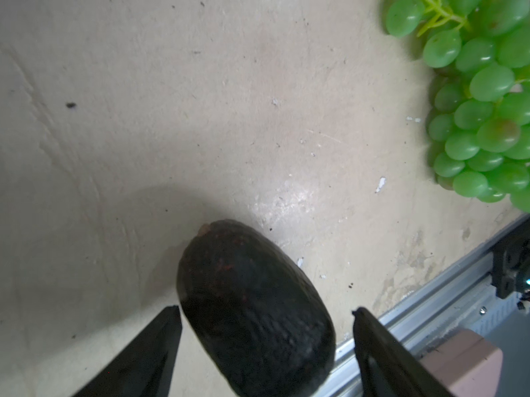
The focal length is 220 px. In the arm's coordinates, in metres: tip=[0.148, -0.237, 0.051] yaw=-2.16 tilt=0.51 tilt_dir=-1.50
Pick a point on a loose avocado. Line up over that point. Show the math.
Loose avocado: pixel (255, 311)
Spot straight below the gripper: (268, 320)
Gap right in the image ≈ -0.009 m
Gap up in the image ≈ 0.013 m
Image right, in the arm's axes = (cos(yaw), sin(yaw)) = (cos(-2.16), sin(-2.16)) = (-0.556, -0.831)
Image up, in the arm's axes = (-sin(yaw), cos(yaw)) = (0.831, -0.556)
Move = gap right × image right + gap up × image up = -0.009 × (-0.556, -0.831) + 0.013 × (0.831, -0.556) = (0.016, 0.000) m
Goal = tip + move = (0.148, -0.237) + (0.016, 0.000) = (0.164, -0.237) m
Length of the move = √(0.016² + 0.000²) = 0.016 m
Lined up before the move (within 0.02 m)? 0.016 < 0.02, so yes
